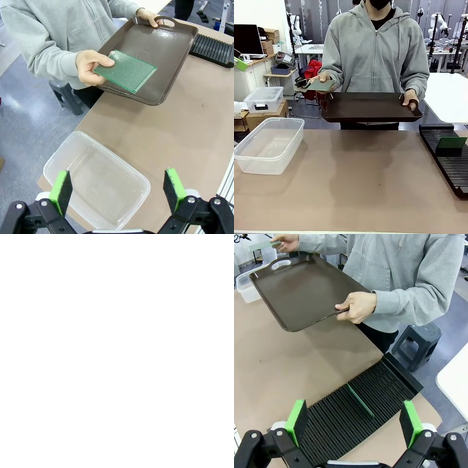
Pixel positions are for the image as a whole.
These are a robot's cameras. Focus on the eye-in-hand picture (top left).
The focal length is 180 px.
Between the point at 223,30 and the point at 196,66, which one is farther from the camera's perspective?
the point at 223,30

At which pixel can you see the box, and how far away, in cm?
(61, 151), 58.7 cm

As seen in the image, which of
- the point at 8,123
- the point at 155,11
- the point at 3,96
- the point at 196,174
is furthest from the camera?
the point at 3,96

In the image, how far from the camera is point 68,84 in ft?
5.16

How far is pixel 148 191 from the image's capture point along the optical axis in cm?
45.3

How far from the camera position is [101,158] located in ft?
2.08

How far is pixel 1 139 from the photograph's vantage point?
6.307 ft

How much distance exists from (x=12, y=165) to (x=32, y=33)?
5.609ft

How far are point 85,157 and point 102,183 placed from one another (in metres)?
0.12

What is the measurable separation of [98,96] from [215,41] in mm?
706

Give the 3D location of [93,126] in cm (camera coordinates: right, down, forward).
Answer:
(-9.4, 3.8, 70.6)

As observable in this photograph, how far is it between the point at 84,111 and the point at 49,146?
519 millimetres

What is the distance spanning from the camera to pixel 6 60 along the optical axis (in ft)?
9.44

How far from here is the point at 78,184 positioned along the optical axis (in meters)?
0.60

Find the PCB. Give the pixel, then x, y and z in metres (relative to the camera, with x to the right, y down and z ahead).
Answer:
(126, 72), at (0.027, -0.120, 0.458)

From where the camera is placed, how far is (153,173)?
569mm

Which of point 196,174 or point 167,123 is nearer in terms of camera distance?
point 196,174

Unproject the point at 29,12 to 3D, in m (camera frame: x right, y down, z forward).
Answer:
(-0.299, -0.358, 0.473)

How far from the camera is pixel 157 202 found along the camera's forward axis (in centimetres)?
51.7
